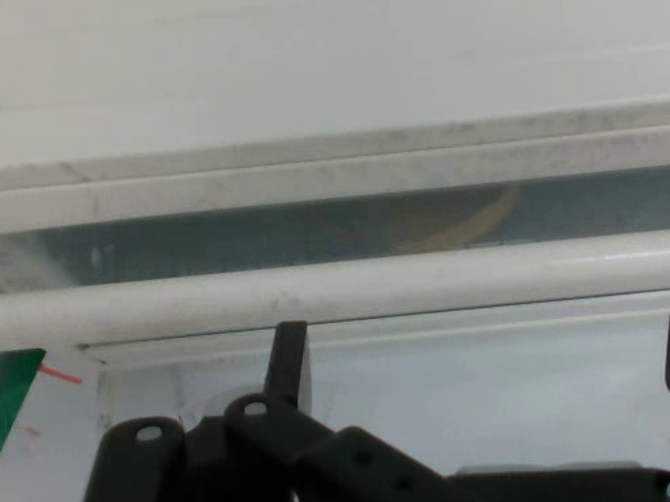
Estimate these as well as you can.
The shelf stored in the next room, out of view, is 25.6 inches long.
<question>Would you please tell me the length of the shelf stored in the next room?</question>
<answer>The shelf stored in the next room is 25.6 inches long.</answer>
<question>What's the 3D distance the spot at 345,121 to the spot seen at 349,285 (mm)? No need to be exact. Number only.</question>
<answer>60</answer>
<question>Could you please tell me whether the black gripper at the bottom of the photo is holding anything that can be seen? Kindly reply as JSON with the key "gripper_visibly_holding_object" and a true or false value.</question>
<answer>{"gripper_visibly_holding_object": false}</answer>
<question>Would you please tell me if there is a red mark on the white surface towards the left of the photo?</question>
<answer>Yes, there is a short red mark on the white surface at the left.</answer>
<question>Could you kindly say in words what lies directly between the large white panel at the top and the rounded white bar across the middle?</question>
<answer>A dark grey-blue strip lies between the upper white panel and the rounded white bar, just below the panel's edge.</answer>
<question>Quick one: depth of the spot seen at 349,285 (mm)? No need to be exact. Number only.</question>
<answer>300</answer>
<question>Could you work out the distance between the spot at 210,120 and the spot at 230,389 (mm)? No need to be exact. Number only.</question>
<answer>332</answer>
